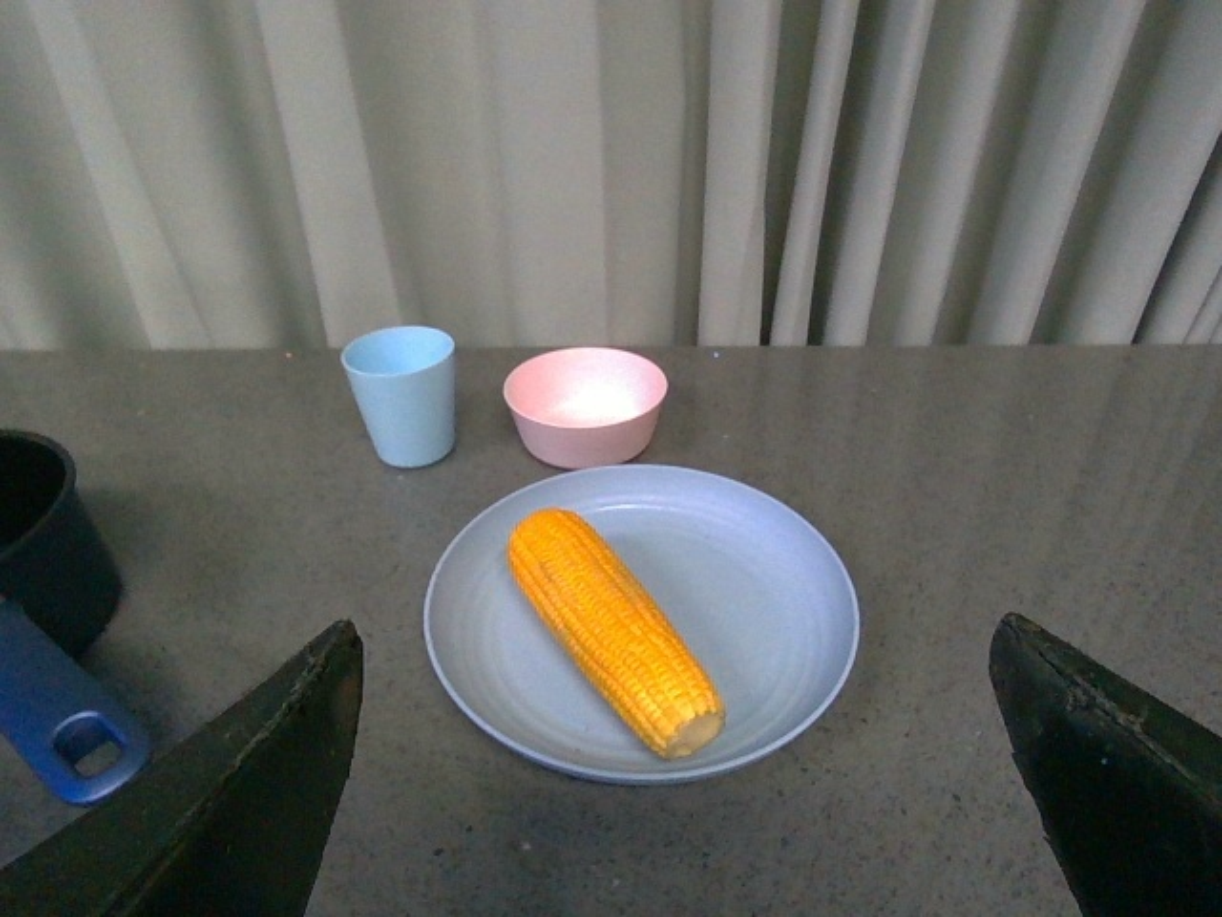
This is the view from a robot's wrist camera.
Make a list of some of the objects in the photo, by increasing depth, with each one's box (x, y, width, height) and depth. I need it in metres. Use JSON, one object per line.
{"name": "yellow corn cob", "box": [508, 508, 218, 250], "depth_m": 0.361}
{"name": "black pan with blue handle", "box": [0, 430, 151, 376], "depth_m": 0.387}
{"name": "white plate", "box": [424, 464, 435, 319], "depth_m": 0.417}
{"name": "light blue cup", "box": [342, 327, 112, 141], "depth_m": 0.496}
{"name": "pink bowl", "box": [504, 348, 164, 120], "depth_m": 0.600}
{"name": "white curtain", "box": [0, 0, 1222, 350], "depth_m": 0.625}

